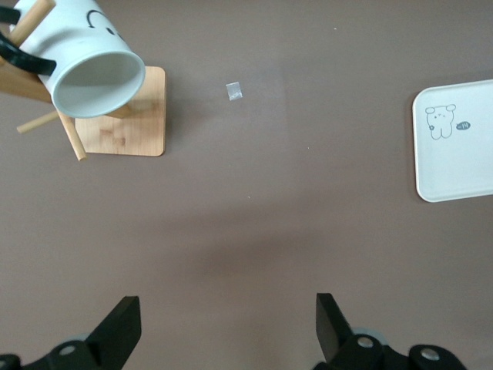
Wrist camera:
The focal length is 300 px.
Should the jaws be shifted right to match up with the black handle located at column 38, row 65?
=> no
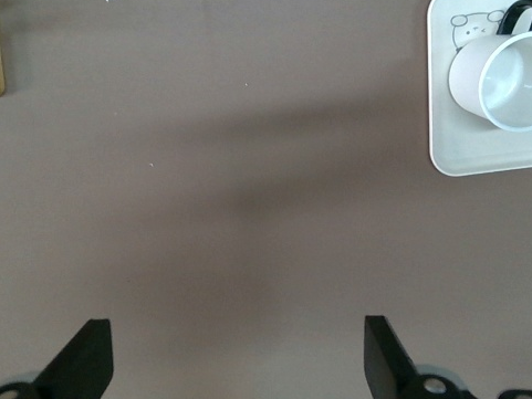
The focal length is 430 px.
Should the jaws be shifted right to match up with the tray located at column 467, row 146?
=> yes
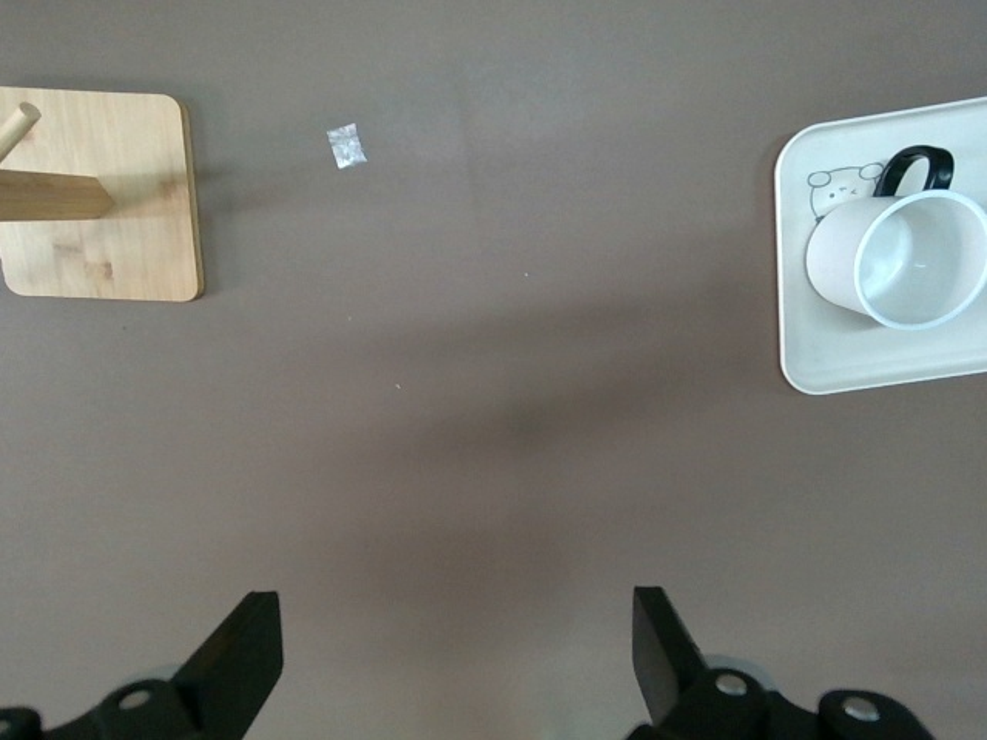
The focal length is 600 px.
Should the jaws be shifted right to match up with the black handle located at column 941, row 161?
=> yes
